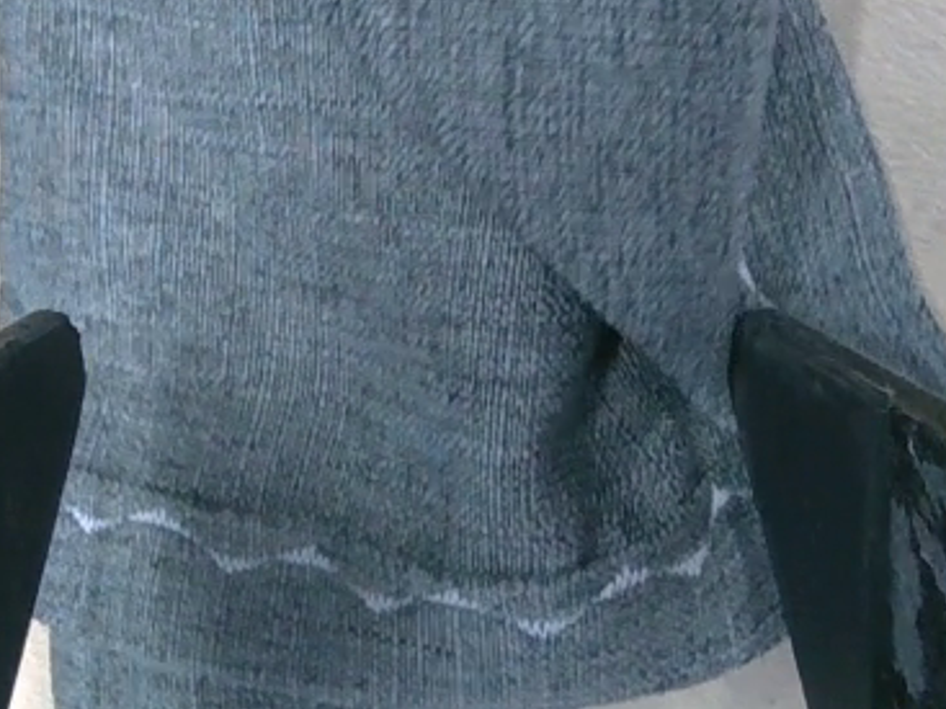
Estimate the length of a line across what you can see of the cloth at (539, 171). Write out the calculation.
Physical size: about 13.0 cm
Edge pixels: (4, 191), (875, 160)
Apparent size = sqrt((875 - 4)^2 + (191 - 160)^2) = 872 px
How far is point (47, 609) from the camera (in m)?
0.177
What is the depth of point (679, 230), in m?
0.137
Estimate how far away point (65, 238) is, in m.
0.173
